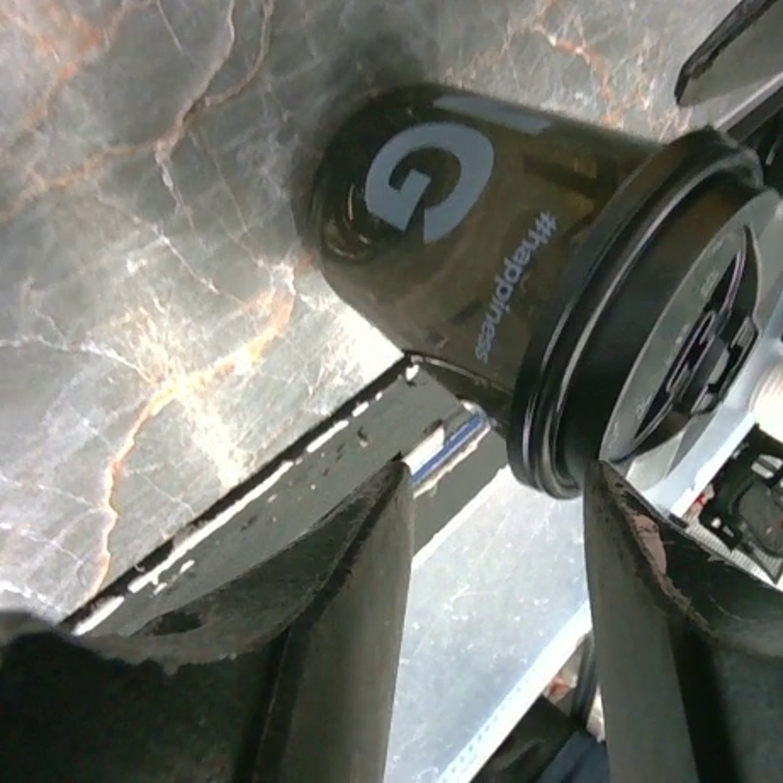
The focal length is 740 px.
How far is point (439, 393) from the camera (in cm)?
29.6
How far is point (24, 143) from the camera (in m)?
0.134
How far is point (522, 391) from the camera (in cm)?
14.2
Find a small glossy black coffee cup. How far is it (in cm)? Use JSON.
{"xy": [559, 255], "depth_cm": 14.5}
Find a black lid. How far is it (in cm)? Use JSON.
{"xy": [639, 349], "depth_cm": 13.7}
